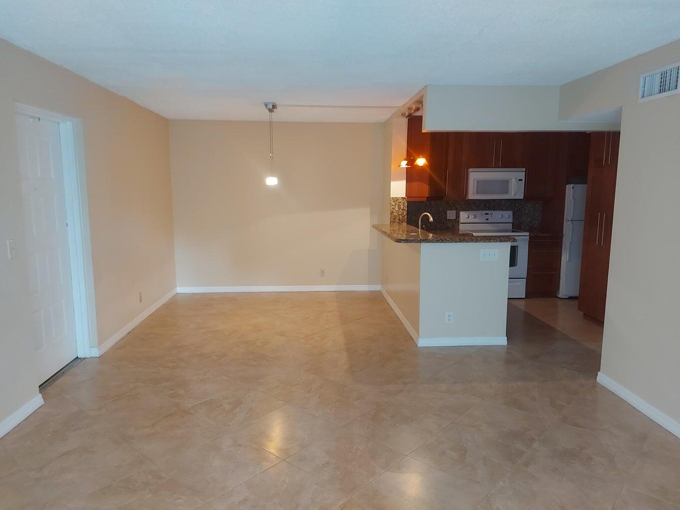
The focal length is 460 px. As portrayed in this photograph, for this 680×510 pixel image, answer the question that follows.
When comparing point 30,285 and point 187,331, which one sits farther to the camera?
point 187,331

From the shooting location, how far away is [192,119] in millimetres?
6258

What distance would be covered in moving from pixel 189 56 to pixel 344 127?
11.4 ft

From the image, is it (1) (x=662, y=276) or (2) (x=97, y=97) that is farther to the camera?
(2) (x=97, y=97)

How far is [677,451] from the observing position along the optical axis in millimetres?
2674

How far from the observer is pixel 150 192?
218 inches

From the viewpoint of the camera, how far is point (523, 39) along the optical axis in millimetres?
2807

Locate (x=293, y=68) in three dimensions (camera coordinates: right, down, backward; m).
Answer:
(-0.36, -1.43, -3.51)

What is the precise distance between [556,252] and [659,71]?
143 inches

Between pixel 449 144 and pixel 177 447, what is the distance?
485cm

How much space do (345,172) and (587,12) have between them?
4.34 m

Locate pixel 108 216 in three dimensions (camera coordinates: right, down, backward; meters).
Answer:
(-2.21, -0.36, -4.36)

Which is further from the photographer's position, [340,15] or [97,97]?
[97,97]

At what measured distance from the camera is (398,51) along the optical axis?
10.0 feet

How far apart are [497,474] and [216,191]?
5.22 meters

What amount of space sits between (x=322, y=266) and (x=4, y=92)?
446cm

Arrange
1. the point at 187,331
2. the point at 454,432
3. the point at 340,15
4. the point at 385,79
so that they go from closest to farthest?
the point at 340,15
the point at 454,432
the point at 385,79
the point at 187,331

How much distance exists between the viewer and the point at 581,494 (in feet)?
7.54

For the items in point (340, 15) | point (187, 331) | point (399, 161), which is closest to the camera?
point (340, 15)

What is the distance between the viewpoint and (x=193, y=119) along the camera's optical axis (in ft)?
20.5

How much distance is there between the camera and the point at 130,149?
16.2 ft

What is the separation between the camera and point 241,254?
21.7 ft

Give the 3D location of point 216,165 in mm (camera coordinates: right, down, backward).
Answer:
(-1733, -1261, -6418)
